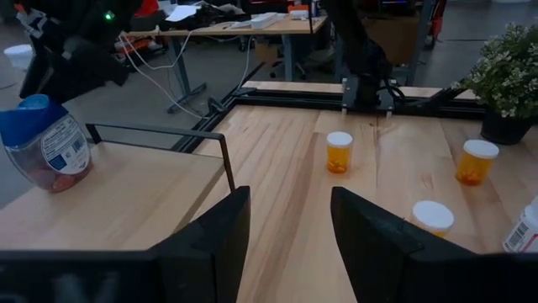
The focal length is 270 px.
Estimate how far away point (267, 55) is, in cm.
366.1
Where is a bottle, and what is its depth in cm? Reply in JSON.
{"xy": [44, 139], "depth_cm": 25.8}
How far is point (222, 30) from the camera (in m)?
2.315
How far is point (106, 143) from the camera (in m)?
0.368
